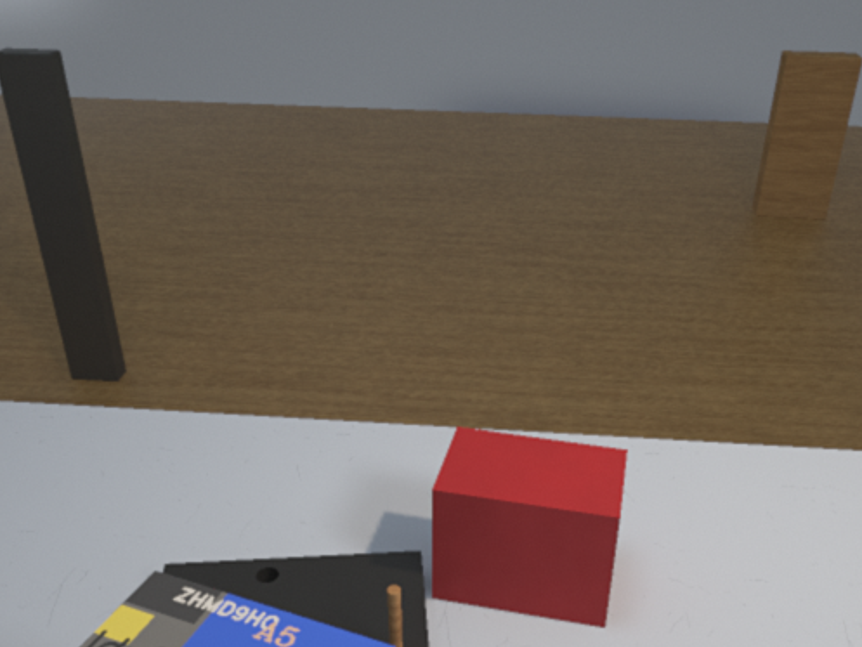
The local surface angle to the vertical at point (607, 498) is 90°.
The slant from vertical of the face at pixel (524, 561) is 0°.
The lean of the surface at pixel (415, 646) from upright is 90°.
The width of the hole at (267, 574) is 14 millimetres.
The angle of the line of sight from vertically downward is 62°.
